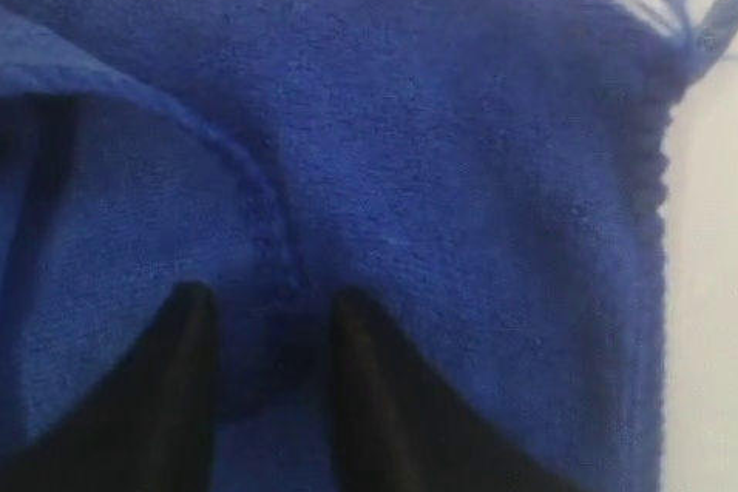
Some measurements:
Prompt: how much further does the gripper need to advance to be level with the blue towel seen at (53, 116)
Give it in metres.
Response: 0.021 m

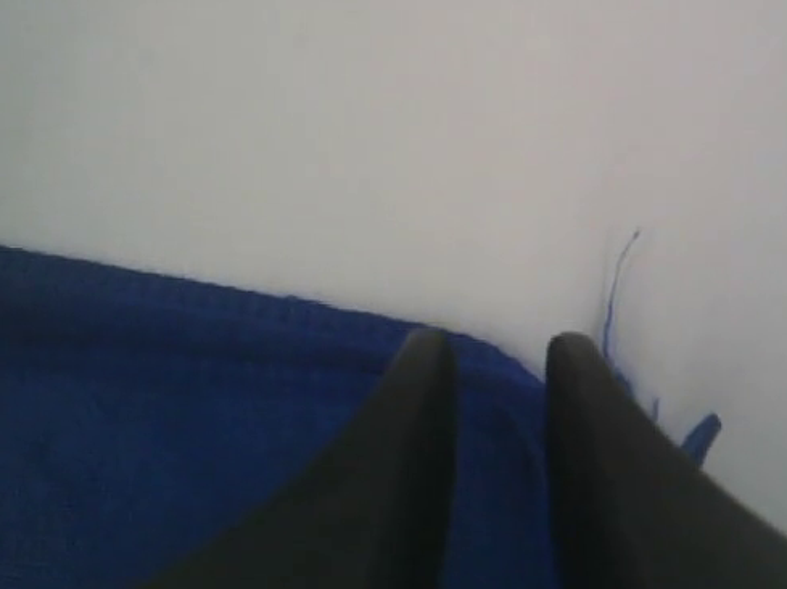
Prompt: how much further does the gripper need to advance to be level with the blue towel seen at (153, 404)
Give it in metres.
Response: 0.034 m

